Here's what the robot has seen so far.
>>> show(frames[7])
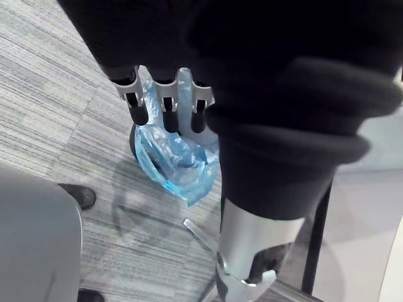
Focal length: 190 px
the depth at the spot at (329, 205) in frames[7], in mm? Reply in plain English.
980 millimeters from the camera.
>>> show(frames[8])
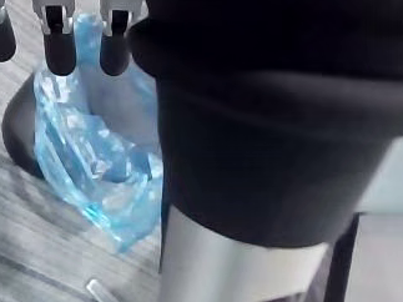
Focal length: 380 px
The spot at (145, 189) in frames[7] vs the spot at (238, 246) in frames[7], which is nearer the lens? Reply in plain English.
The spot at (238, 246) in frames[7] is closest.
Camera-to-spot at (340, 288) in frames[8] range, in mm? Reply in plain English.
Roughly 1125 millimeters.
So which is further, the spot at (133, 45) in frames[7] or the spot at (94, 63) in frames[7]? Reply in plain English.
The spot at (94, 63) in frames[7] is further.
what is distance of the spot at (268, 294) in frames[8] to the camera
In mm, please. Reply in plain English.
Close to 67 millimeters.
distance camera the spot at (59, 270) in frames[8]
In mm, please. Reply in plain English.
615 millimeters, roughly.
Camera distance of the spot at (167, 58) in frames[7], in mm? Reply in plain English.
70 millimeters from the camera.
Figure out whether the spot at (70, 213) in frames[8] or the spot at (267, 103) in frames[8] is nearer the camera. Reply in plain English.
Closer: the spot at (267, 103) in frames[8]
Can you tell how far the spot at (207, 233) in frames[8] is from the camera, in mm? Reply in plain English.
About 65 millimeters from the camera.
